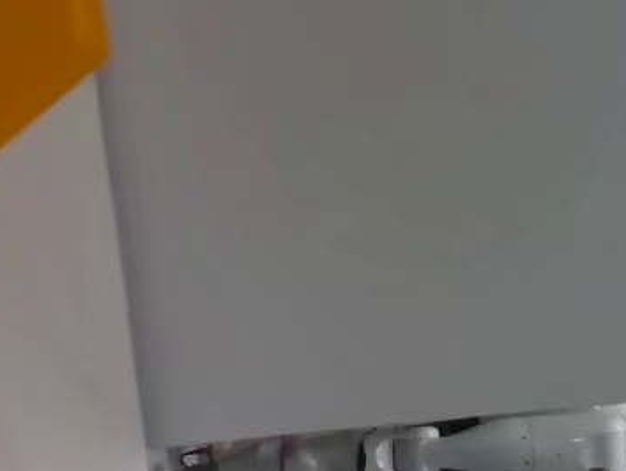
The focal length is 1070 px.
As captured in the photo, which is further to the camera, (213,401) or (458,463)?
(458,463)

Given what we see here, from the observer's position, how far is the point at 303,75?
705 millimetres

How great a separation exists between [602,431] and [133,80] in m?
1.253

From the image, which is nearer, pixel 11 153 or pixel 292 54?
pixel 11 153

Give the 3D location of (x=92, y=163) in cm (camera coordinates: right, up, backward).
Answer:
(-14.2, 4.7, -69.9)

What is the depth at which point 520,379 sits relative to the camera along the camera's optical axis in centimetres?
69.3

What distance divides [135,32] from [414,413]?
0.315 m

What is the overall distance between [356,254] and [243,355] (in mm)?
103

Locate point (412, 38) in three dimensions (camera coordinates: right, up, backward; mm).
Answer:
(65, 128, -690)

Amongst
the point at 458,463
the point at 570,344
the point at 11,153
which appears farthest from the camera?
the point at 458,463

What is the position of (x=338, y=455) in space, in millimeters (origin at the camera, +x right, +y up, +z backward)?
(42, -359, -1783)

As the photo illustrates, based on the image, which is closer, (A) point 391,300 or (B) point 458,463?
(A) point 391,300

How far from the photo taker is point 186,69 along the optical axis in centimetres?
72.1

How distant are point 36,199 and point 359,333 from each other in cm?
22.8

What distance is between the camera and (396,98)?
2.278 ft

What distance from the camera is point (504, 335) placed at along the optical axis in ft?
2.271

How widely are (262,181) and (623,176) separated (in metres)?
0.232

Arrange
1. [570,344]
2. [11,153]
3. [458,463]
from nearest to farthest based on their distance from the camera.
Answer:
[11,153]
[570,344]
[458,463]

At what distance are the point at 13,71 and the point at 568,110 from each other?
0.385 m

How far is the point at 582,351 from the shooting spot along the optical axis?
684 millimetres

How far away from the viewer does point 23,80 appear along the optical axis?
404 mm

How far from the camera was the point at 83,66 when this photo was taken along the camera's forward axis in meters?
0.403

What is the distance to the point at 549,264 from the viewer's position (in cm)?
68.4
